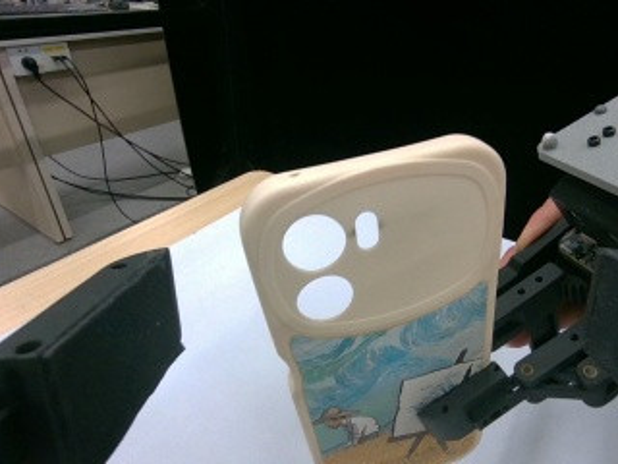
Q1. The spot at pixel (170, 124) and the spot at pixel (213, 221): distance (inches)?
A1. about 86 inches

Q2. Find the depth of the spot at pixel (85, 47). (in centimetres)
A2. about 147 centimetres

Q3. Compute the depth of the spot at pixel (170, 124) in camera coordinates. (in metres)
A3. about 2.51 metres

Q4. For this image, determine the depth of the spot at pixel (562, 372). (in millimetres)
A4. about 154 millimetres

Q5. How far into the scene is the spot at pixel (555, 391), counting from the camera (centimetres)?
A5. about 15 centimetres

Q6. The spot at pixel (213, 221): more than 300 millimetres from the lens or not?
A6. yes

